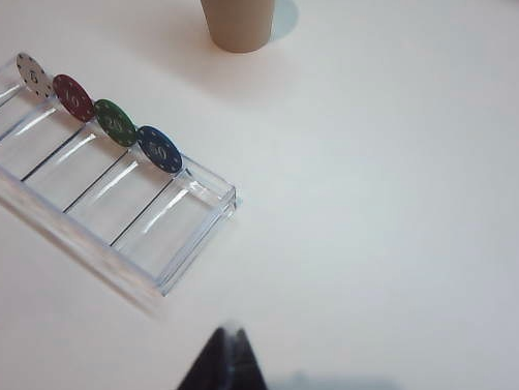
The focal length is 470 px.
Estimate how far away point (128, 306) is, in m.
0.274
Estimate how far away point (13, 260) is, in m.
0.289
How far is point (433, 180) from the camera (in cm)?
32.6
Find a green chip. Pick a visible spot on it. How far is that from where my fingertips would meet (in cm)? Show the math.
Where the fingertips would meet: at (229, 329), depth ~ 9.6 cm
Green chip: at (115, 122), depth ~ 32.0 cm
Forward = object depth - fingertip depth = 32.0 - 9.6 = 22.4 cm
Right of the fingertips ~ -9.9 cm
Down from the fingertips ~ -5.3 cm
Distance = sqrt(forward**2 + right**2 + down**2) = sqrt(22.4**2 + (-9.9)**2 + (-5.3)**2) = 25.1 cm
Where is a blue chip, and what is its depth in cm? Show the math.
Location: (156, 145)
Edges: (139, 128), (179, 169)
Size in pixels = sqrt((179 - 139)**2 + (169 - 128)**2) = 57 px
True size ~ 3.7 cm
Distance from the camera = focal length * true size / size in pixels = 470 * 3.7 / 57 = 30.5 cm
